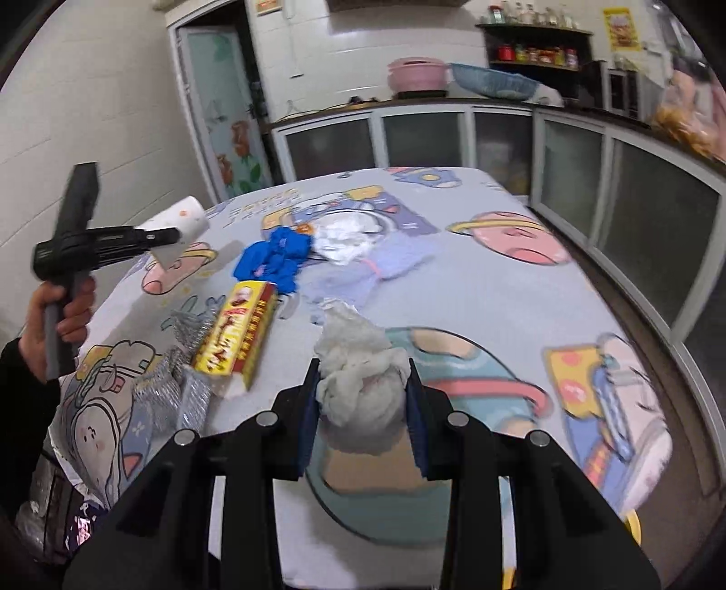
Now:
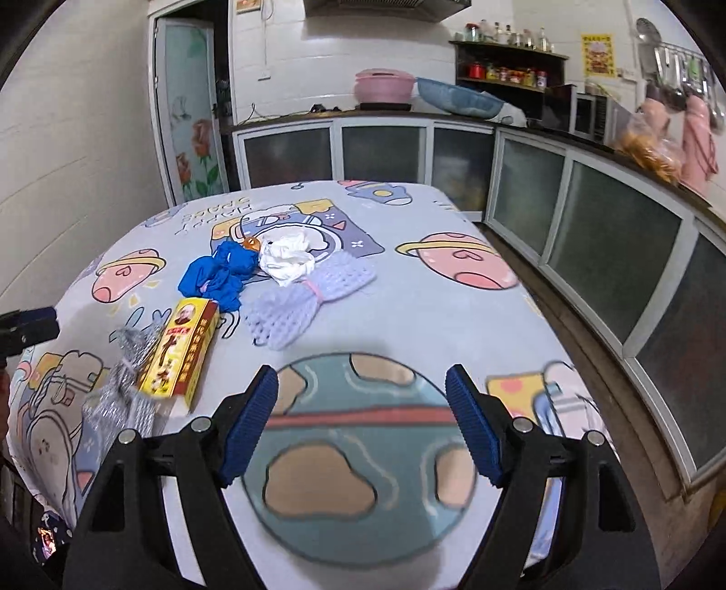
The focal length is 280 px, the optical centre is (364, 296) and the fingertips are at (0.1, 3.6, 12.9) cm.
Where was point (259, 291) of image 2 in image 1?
[315, 273]
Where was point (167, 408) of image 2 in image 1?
[223, 387]
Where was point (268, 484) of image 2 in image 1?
[329, 463]
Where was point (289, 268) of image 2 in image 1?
[345, 250]
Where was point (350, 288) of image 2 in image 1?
[406, 266]
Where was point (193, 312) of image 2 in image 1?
[250, 294]
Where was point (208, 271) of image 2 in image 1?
[264, 255]
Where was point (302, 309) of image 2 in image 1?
[361, 287]
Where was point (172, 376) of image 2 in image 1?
[230, 356]
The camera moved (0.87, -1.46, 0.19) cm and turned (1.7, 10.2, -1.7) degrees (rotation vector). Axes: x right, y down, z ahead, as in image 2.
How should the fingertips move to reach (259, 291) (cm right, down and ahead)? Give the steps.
Match in image 1: (315, 273)
Lens distortion: small
Without the rotation = (315, 273) rotated by (-1.7, -10.2, 1.7) degrees = (262, 278)
Parallax in y = 278 - 291 = -13 px
Pixels from centre = 278 - 296 = -18 px
Depth = (focal length · move down - pixels from centre · move ahead) / parallax = (280 · (-1.46) - (-18) · 0.19) / (-13) = (-408.8 - (-3.42)) / (-13) = -405.38 / (-13) = 31.2 cm
Right of the camera ≈ -12.3 cm
Down from the camera ≈ -0.7 cm
Offset = (right, down, depth) - fingertips = (-12.3, -0.7, 31.2) - (0.1, 3.6, 12.9) = (-12.4, -4.3, 18.3) cm
Is that point where the fingertips would close? no
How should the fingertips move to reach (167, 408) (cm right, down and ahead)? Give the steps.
Match in image 1: (223, 387)
Lens distortion: too large to triangulate
Estimated depth ≈ 16.9 cm
Right of the camera ≈ -15.7 cm
Down from the camera ≈ 8.9 cm
Offset = (right, down, depth) - fingertips = (-15.7, 8.9, 16.9) - (0.1, 3.6, 12.9) = (-15.8, 5.3, 4.0) cm
Is that point where the fingertips would close? no
